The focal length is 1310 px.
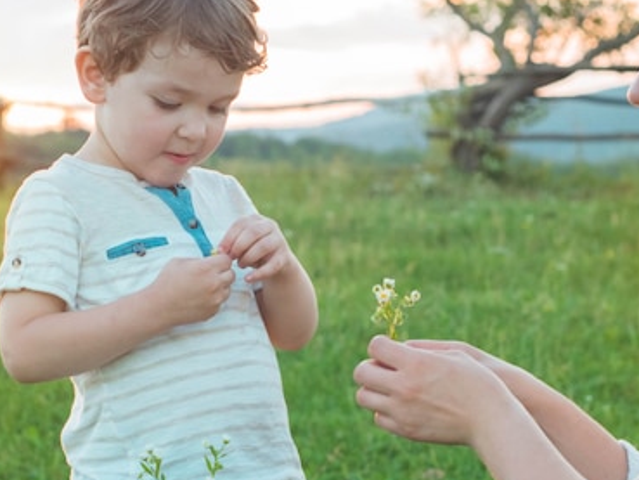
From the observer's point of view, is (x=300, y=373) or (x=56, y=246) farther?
(x=300, y=373)

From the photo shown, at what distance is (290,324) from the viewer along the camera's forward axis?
2492 mm

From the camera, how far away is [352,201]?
10.8 metres

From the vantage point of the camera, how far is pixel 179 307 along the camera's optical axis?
2198mm

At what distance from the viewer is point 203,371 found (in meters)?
2.32

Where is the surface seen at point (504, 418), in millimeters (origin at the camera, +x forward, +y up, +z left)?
(2055, -280, -291)

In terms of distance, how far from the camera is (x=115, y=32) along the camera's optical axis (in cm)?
231

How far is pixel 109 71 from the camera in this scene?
2.35 metres

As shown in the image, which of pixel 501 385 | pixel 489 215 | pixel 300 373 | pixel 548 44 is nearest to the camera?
pixel 501 385

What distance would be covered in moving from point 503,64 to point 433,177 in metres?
2.63

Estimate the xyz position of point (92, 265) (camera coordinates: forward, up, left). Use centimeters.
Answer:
(233, -5, 40)

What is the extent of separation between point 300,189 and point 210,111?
9.67 metres

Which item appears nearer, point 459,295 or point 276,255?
point 276,255

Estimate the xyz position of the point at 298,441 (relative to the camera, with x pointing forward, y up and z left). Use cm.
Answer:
(445, -68, 7)

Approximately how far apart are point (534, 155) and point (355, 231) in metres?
6.72

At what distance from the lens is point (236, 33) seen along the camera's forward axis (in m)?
2.31

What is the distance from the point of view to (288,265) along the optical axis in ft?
7.86

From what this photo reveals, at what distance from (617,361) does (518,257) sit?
7.58 feet

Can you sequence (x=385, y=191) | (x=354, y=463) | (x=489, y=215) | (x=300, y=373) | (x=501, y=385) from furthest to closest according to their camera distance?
1. (x=385, y=191)
2. (x=489, y=215)
3. (x=300, y=373)
4. (x=354, y=463)
5. (x=501, y=385)

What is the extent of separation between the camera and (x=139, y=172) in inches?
94.1

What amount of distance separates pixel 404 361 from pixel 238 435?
1.24ft

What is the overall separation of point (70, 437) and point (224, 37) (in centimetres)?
78
